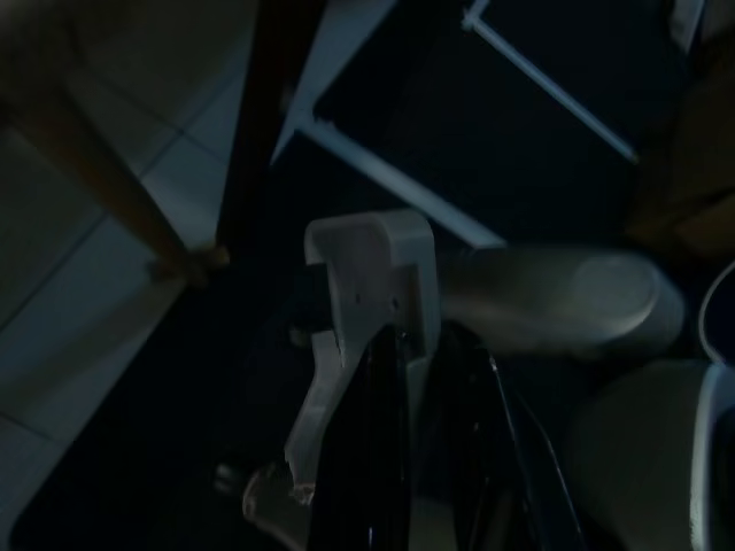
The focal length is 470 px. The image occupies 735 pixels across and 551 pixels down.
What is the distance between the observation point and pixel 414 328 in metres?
0.104

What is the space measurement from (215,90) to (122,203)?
0.627 metres

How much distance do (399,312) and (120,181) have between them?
1.371ft

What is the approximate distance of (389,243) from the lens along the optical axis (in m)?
0.100

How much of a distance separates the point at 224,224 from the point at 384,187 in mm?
393

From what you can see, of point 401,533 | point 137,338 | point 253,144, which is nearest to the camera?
point 401,533

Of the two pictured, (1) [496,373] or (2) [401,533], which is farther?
(1) [496,373]

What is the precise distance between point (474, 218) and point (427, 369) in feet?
3.424

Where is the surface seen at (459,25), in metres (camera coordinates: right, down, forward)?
(0.235, -0.663, 1.245)

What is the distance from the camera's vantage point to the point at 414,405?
9.9 centimetres

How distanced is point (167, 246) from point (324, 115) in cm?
55.0

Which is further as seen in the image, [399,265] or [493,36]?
[493,36]

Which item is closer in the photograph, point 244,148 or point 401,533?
point 401,533

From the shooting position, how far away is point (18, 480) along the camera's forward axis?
699 millimetres

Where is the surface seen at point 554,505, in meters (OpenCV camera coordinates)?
(0.026, 0.033, 0.066)

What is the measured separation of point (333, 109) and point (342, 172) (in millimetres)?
152

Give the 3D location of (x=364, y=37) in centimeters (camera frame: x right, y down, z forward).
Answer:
(-1.8, -57.5, 113.3)

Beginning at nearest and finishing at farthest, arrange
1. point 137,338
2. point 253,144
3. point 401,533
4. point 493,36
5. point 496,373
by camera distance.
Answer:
point 401,533
point 496,373
point 253,144
point 137,338
point 493,36

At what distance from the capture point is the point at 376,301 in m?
0.119

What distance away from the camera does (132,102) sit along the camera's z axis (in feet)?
3.005

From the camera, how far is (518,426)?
7.6 centimetres

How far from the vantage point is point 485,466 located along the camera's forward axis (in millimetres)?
69

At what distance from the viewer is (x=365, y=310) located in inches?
4.98
